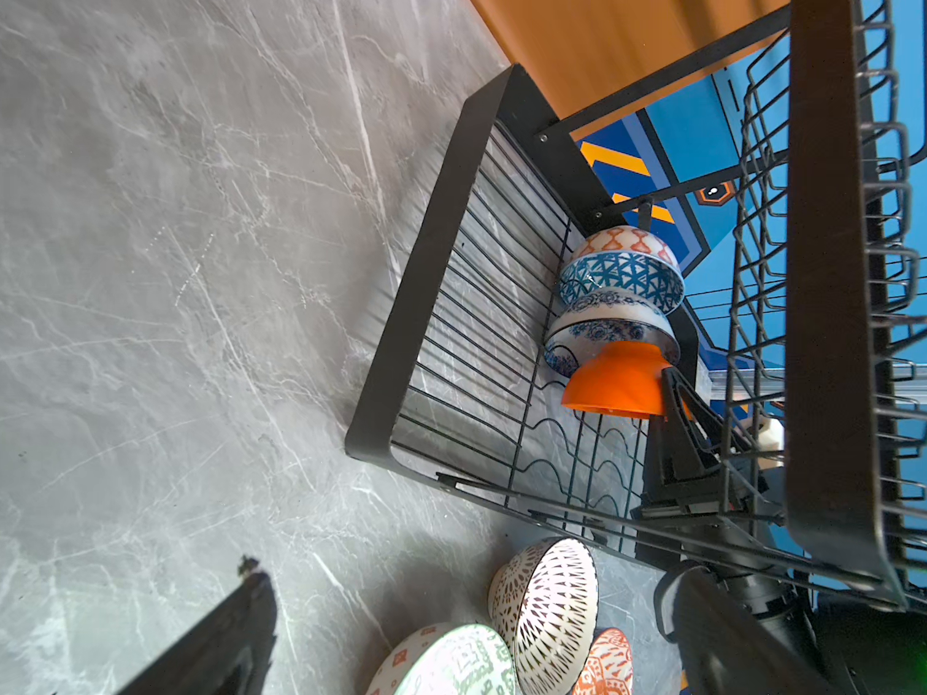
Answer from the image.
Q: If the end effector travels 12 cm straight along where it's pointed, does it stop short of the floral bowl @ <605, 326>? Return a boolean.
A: True
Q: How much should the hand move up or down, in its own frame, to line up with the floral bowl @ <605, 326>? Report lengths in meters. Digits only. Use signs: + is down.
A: +0.045
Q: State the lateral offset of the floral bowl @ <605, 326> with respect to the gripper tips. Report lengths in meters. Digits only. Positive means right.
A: +0.112
